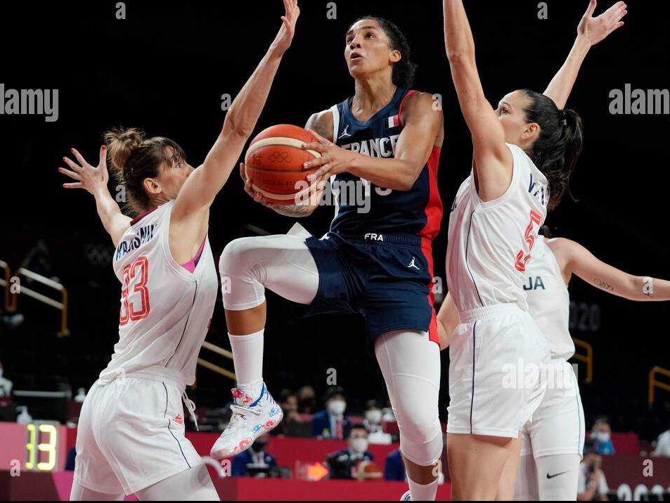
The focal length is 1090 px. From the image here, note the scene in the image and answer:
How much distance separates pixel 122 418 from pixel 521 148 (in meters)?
2.14

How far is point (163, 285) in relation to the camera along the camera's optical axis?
4.53 meters

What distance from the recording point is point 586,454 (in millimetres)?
12640

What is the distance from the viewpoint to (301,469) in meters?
11.8

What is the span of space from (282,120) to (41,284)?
5.25 metres

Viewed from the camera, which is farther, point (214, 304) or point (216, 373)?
point (216, 373)

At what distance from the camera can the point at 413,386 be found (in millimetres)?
4832

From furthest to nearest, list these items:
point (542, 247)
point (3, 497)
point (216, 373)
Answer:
point (216, 373), point (3, 497), point (542, 247)

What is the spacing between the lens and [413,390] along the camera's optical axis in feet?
15.8

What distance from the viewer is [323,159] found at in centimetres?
453

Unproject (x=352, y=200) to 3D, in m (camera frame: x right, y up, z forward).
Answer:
(0.08, 0.24, 5.16)

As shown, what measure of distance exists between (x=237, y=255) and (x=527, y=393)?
140cm

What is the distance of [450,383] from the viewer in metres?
4.69

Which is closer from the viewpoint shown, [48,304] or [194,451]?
[194,451]

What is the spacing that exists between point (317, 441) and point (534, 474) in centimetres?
700

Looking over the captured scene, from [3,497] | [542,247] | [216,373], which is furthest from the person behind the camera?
[216,373]

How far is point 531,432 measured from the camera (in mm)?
5320

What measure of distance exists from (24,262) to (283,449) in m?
10.1

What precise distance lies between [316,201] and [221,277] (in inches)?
21.4

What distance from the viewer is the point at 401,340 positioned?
4.87 metres

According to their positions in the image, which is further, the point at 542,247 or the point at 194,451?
the point at 542,247

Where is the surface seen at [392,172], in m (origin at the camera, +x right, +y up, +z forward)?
(0.25, 0.35, 4.74)

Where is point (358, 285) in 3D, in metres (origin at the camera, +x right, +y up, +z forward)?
(0.10, -0.15, 4.91)
